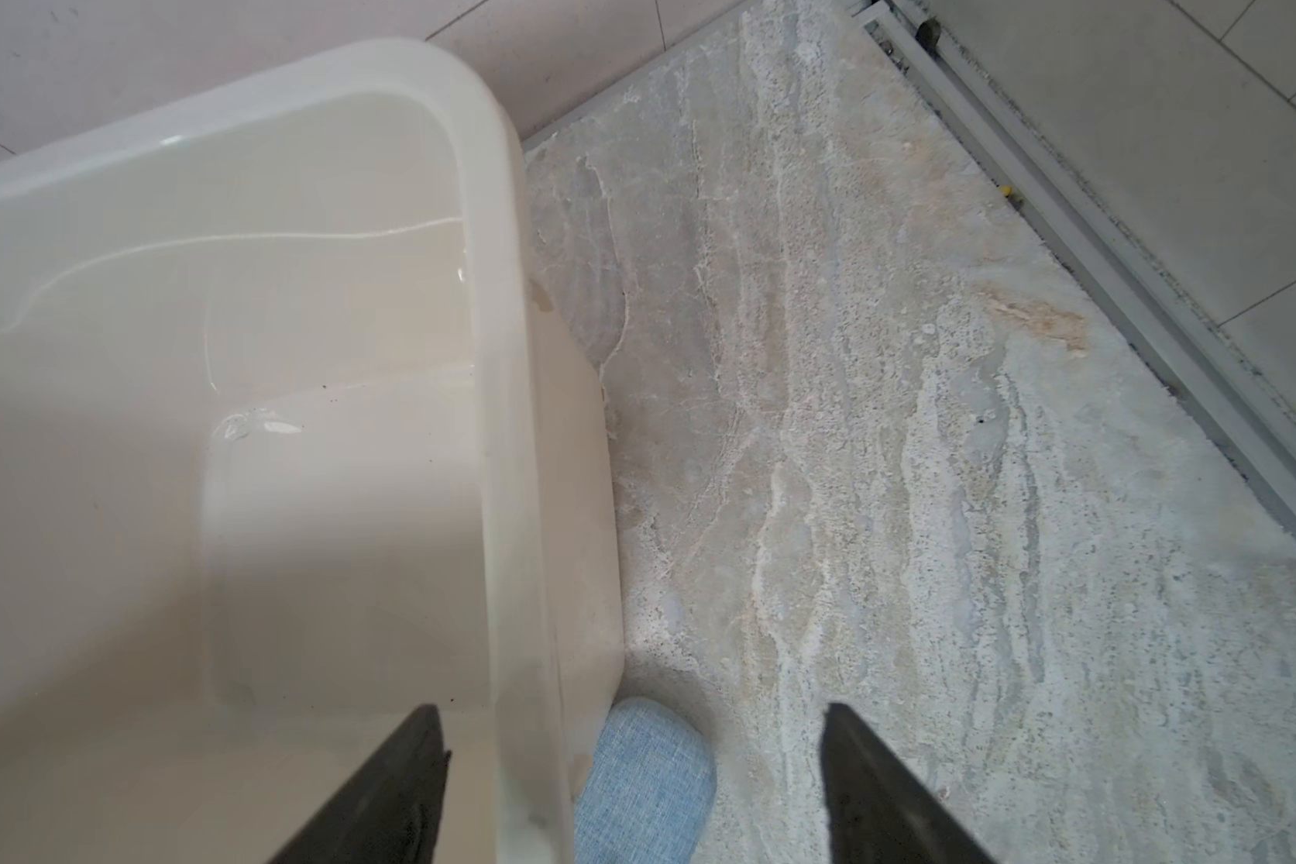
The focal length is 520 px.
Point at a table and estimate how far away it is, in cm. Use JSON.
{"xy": [912, 420], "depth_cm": 26.7}
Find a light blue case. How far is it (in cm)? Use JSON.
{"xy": [646, 774], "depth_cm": 24.3}
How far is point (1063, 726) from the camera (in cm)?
22.2
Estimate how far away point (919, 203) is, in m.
0.295
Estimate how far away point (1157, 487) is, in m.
0.234
